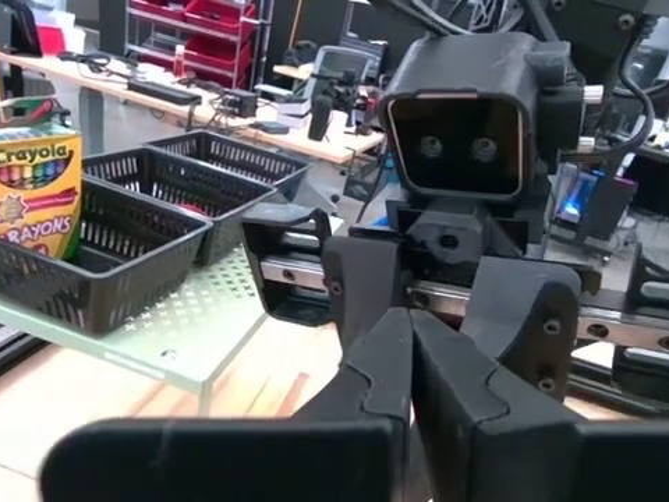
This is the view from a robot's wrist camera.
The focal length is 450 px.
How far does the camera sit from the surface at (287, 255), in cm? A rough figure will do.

20 cm

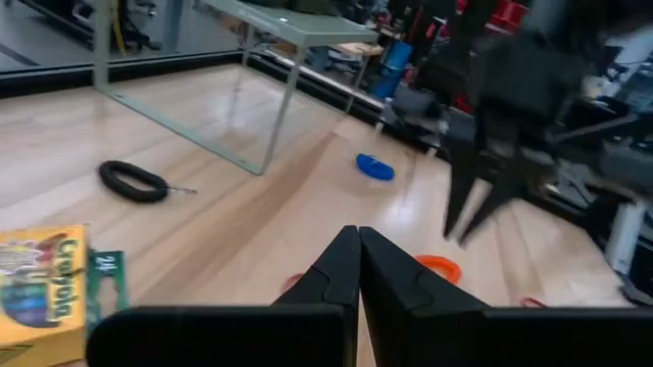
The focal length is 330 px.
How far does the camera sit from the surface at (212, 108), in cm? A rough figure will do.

45 cm

